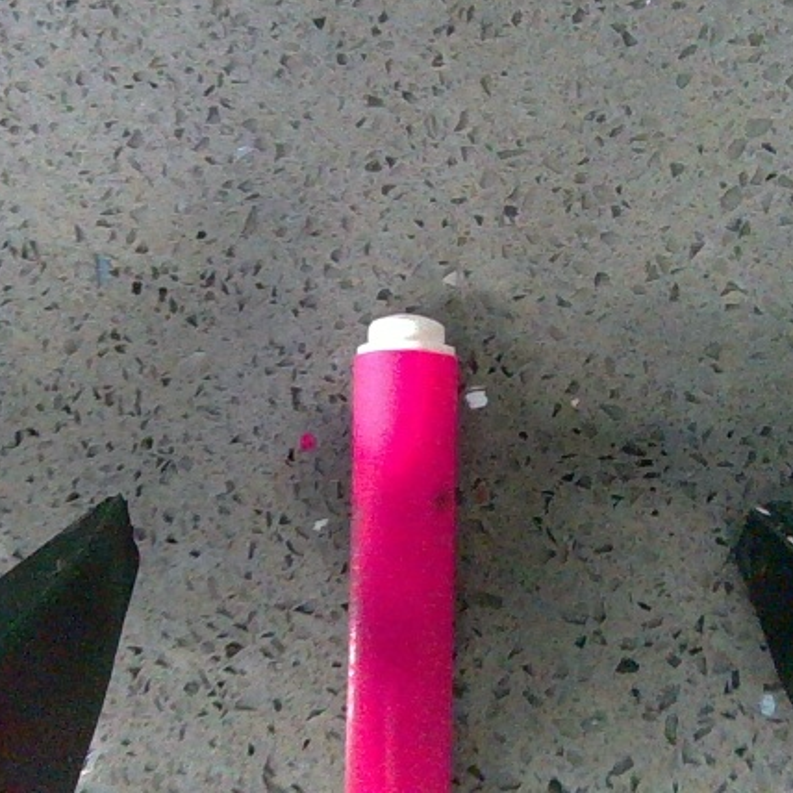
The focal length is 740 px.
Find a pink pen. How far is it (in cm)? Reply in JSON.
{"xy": [406, 365], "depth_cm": 10.3}
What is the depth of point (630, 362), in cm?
11.1
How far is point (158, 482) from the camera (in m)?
0.13
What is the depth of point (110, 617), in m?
0.09
